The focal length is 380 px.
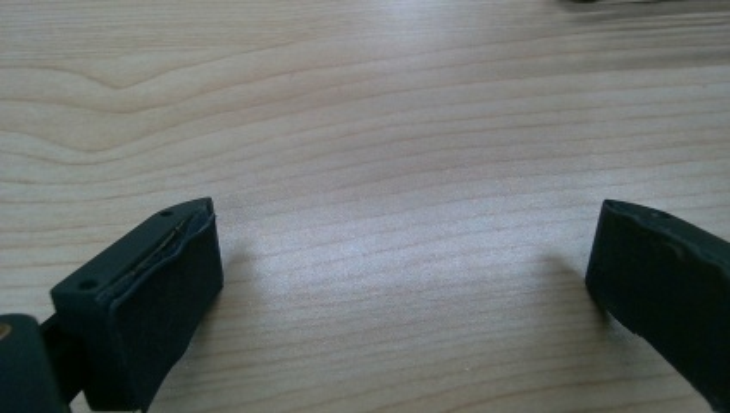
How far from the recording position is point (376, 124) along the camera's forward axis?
119 mm

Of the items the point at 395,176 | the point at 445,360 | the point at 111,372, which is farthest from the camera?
the point at 395,176

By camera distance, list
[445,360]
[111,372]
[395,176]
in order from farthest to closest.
[395,176]
[445,360]
[111,372]

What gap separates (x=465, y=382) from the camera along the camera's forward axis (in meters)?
0.089

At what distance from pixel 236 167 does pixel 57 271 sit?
55 millimetres

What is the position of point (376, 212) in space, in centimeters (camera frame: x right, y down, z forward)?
(0.3, 0.2, 10.7)

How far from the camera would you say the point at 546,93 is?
4.84 inches

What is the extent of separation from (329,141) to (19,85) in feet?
0.361

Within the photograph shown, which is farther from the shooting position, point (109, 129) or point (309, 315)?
point (109, 129)

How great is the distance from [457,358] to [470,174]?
5.2cm

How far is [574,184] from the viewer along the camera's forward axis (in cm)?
11.0

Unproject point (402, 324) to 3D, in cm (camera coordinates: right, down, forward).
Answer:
(0.9, 3.0, 9.5)

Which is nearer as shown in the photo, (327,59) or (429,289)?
(429,289)

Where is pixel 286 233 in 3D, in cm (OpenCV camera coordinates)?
(-2.2, 0.7, 10.5)

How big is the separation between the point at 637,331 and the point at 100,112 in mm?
160

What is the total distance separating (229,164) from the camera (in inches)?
4.49

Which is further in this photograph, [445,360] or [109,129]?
[109,129]

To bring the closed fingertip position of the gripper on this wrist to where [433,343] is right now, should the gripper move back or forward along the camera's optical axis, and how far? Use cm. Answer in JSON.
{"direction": "back", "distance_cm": 1.8}

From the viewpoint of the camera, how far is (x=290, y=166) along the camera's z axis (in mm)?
114

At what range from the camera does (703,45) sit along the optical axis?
13.0 cm

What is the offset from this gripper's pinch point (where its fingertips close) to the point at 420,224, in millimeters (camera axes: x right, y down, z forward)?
(6, 3, -6)

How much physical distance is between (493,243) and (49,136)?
142 mm

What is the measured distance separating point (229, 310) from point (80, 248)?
48mm

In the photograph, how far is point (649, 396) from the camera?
3.45 inches

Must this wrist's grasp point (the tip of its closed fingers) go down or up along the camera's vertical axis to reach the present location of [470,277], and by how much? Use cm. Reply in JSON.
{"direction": "down", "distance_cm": 1.7}

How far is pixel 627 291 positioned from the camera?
0.075 meters

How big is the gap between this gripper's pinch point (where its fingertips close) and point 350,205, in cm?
1.5
